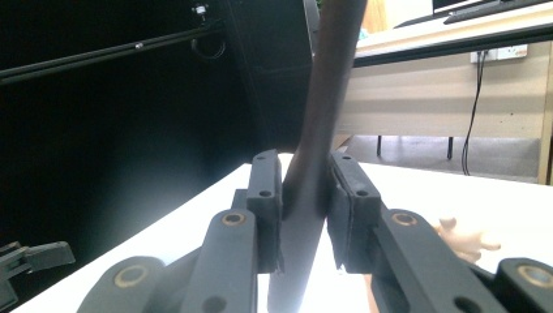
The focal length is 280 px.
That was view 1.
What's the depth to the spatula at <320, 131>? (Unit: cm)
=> 8
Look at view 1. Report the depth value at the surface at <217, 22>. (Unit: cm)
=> 143
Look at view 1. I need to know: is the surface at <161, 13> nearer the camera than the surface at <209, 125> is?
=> yes
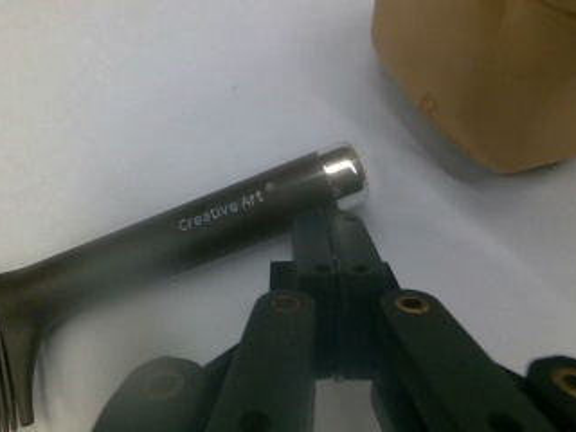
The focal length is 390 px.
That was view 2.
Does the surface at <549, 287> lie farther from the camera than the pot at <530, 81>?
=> yes
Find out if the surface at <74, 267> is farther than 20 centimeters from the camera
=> no
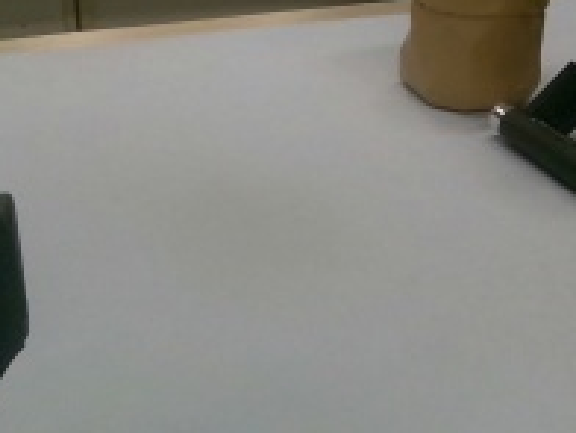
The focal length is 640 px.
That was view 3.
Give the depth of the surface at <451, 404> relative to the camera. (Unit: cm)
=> 20
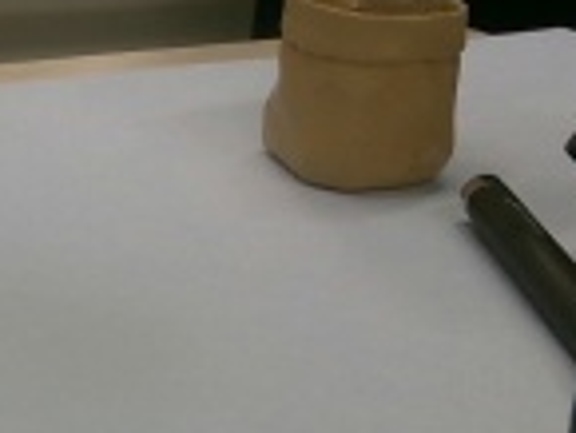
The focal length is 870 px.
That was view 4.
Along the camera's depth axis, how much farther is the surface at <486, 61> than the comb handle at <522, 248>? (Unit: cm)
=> 29
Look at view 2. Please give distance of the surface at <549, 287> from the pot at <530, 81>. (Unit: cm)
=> 6
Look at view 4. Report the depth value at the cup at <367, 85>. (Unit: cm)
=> 38
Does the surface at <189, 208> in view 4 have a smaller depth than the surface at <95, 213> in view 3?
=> no
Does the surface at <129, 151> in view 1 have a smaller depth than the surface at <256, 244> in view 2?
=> no
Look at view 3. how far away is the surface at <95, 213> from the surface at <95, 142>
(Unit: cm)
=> 7
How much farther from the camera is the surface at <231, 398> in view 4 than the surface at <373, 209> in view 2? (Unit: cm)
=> 13
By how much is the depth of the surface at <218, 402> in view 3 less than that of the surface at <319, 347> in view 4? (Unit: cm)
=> 9
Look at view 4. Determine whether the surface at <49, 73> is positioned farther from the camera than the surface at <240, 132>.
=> yes
